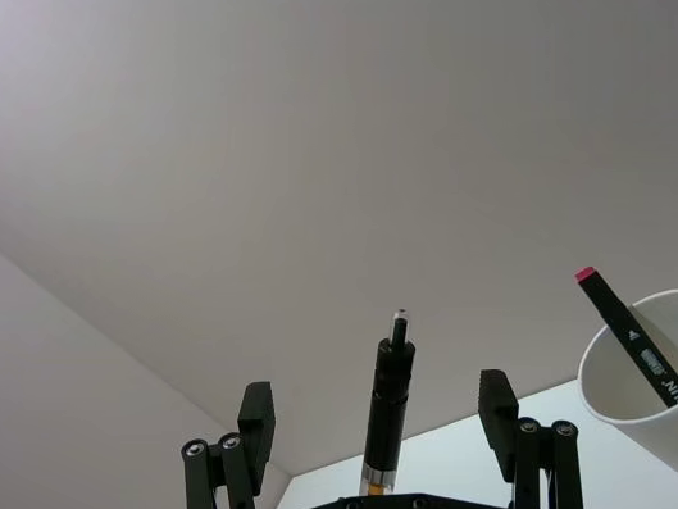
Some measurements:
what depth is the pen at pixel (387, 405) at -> The pen at pixel (387, 405) sits about 16.5 cm away.
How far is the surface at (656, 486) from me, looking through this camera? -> Depth: 33.6 cm.
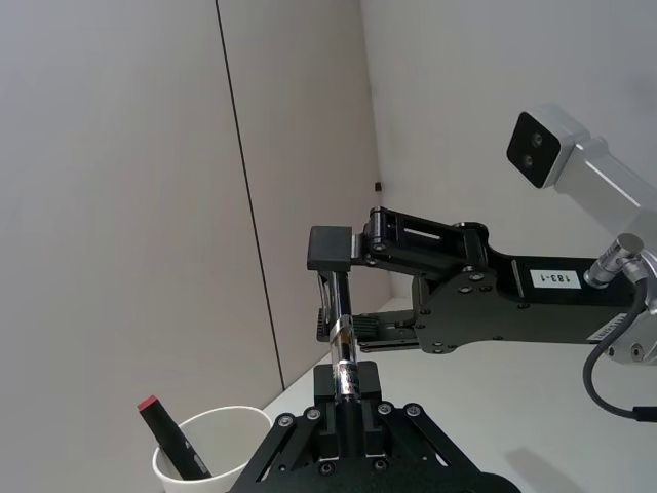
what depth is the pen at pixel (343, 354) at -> The pen at pixel (343, 354) sits about 16.4 cm away.
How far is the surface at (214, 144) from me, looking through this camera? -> Depth: 48.4 cm.
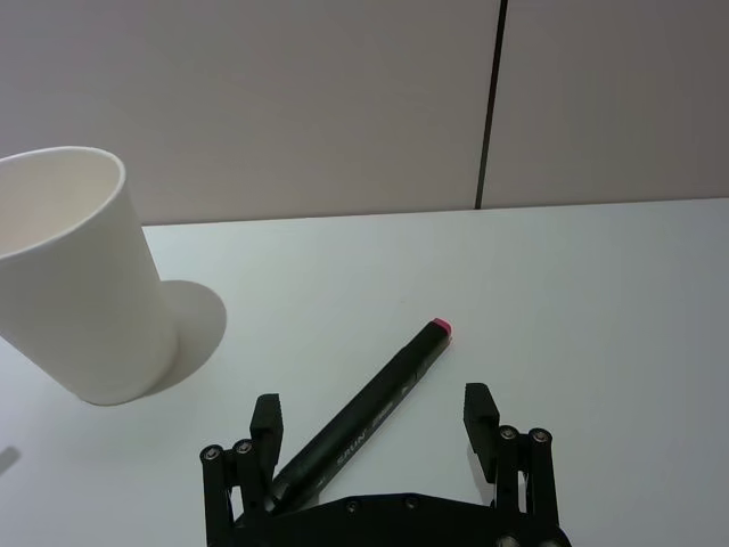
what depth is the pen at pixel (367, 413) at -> The pen at pixel (367, 413) sits about 21.9 cm away.
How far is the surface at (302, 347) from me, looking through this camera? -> Depth: 27.2 cm.
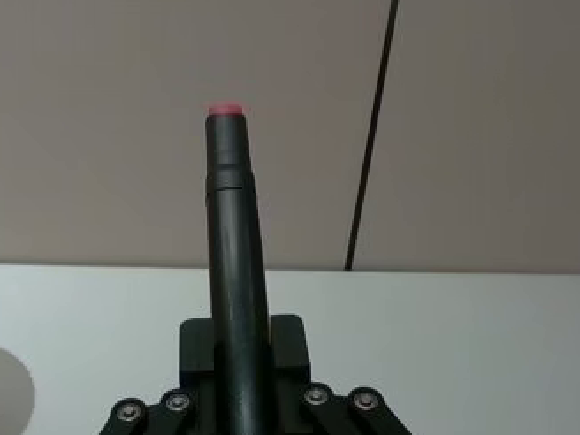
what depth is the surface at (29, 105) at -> The surface at (29, 105) sits about 36.3 cm away.
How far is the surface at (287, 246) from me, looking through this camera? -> Depth: 43.9 cm.
